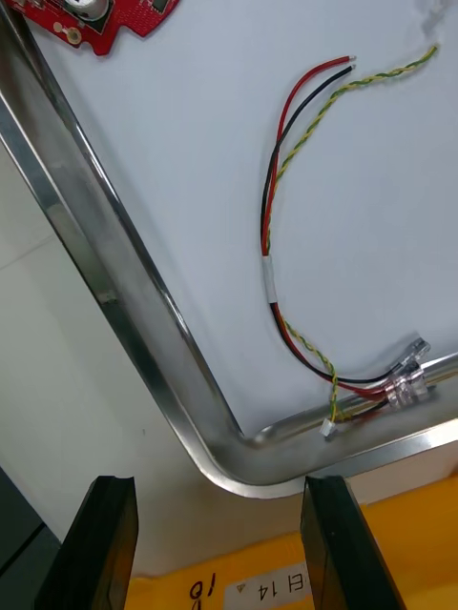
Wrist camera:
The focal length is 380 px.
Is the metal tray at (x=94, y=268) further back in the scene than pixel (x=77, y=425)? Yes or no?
no
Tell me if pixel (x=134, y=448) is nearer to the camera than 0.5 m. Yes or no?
yes
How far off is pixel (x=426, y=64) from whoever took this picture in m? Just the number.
0.157
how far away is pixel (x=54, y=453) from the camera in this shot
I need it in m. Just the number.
0.233
